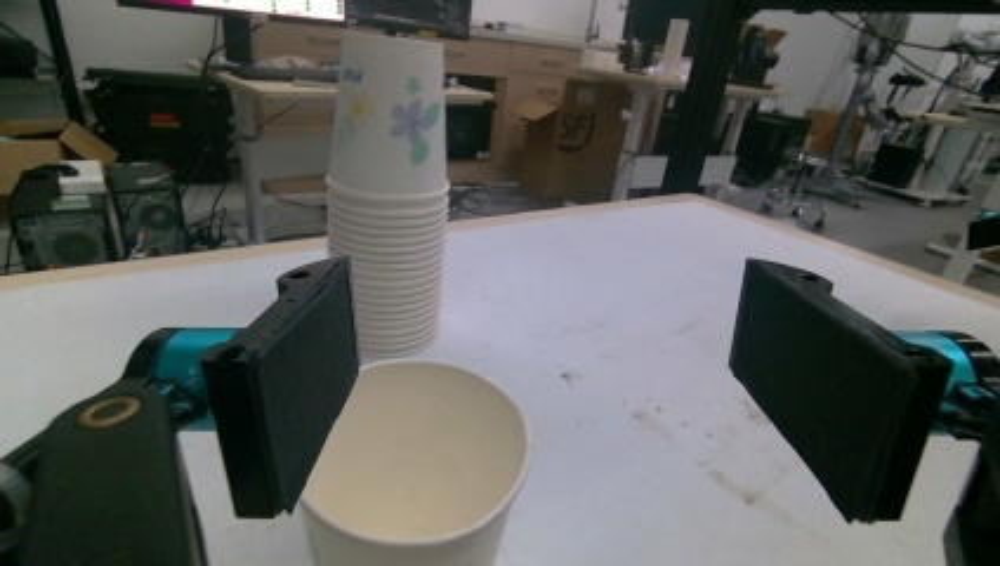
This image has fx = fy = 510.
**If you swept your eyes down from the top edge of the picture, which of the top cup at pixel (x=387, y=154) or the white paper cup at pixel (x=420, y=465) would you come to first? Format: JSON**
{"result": "the top cup"}

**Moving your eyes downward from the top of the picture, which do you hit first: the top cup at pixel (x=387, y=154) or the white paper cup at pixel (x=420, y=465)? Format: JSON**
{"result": "the top cup"}

